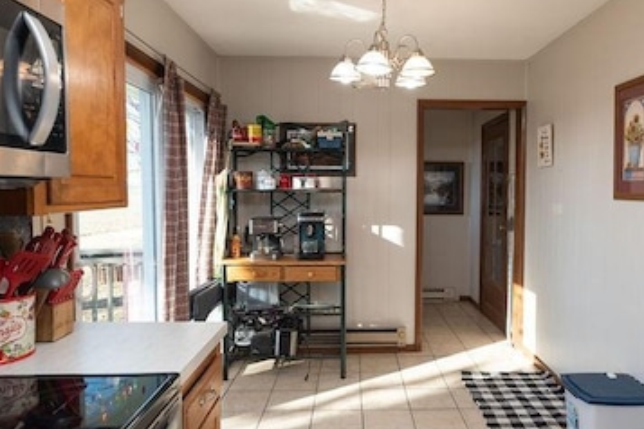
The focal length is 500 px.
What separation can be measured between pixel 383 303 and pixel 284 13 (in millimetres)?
2380

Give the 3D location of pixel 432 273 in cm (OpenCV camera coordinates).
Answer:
(136, 71, 599)

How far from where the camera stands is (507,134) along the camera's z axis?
464 cm

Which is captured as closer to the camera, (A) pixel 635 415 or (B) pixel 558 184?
(A) pixel 635 415

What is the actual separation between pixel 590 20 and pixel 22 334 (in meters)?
3.20

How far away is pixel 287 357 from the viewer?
3.87 meters

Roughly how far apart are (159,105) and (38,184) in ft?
5.75

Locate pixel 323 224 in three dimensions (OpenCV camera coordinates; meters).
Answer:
(0.03, 0.07, 3.88)

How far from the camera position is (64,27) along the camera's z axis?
4.09 ft

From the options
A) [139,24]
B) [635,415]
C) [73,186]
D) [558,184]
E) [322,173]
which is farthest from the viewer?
[322,173]

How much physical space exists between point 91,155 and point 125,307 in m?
1.44

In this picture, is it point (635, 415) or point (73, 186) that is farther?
point (635, 415)

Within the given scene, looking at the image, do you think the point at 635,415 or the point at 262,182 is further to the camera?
the point at 262,182

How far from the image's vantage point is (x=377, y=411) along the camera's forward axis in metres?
3.04

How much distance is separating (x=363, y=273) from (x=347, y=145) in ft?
3.55

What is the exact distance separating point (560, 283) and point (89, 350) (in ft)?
9.62

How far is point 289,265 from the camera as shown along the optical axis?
3641 mm

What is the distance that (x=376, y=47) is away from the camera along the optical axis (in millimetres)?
2435

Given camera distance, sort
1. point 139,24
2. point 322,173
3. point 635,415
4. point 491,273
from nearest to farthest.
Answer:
point 635,415 < point 139,24 < point 322,173 < point 491,273

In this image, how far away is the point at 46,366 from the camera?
4.64 feet

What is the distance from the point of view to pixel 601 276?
275 centimetres

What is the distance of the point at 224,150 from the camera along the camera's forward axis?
3.93m

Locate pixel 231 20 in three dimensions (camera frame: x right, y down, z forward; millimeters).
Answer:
(-549, -1225, 3223)
